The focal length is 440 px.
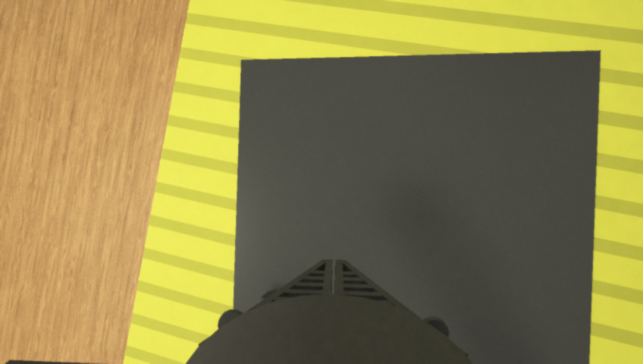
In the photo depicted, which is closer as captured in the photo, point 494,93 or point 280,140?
point 494,93

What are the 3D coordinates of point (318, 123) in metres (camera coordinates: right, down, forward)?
(-0.003, -0.060, 0.449)

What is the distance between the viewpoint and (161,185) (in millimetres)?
486

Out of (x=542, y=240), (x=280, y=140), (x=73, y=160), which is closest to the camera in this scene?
(x=542, y=240)

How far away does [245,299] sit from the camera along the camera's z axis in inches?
18.31

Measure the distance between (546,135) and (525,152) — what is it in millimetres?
24

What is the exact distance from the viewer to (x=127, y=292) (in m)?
1.480

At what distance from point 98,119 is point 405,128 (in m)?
1.375

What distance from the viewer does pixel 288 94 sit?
456 mm

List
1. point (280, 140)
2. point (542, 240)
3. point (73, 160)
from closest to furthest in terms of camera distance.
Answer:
1. point (542, 240)
2. point (280, 140)
3. point (73, 160)

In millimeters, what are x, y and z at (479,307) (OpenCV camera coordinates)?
(149, 118, 416)

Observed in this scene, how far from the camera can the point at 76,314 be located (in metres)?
1.521

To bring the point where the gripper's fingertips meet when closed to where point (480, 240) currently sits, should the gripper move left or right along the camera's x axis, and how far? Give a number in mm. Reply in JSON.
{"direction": "right", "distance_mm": 146}

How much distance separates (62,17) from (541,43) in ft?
5.381

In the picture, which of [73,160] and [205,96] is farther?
[73,160]

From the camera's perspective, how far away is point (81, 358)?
1517 millimetres

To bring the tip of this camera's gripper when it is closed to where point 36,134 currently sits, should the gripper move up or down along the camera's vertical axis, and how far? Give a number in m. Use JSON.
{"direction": "up", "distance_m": 0.199}

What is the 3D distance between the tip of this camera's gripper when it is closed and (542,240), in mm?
321

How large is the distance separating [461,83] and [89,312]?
153.2 cm

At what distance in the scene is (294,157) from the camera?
0.454 meters

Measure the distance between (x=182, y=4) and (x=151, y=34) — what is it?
0.476 feet

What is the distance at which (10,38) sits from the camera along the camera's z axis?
1580 millimetres

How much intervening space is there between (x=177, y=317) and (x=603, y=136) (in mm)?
460

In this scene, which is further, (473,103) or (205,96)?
(205,96)

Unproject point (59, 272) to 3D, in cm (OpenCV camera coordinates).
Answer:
(-91.2, 31.5, 153.6)

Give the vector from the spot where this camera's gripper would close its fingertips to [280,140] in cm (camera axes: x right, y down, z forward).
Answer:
(-4.6, -7.5, 30.4)

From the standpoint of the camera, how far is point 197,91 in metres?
0.478
